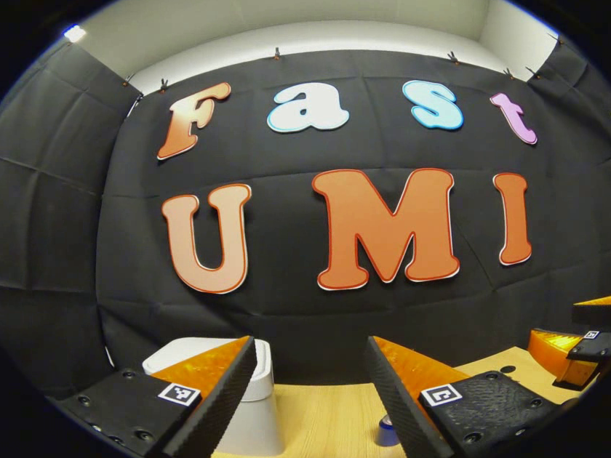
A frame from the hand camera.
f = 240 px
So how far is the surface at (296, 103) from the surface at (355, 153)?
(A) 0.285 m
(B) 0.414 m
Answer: (A)
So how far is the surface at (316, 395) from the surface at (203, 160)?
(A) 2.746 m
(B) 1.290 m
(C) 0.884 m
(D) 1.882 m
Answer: (C)
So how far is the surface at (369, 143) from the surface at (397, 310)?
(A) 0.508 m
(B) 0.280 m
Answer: (A)
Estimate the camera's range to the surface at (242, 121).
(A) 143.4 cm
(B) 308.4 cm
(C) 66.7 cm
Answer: (C)
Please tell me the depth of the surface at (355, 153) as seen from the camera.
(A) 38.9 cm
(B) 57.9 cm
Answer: (B)
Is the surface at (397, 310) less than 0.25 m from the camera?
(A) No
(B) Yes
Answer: (A)
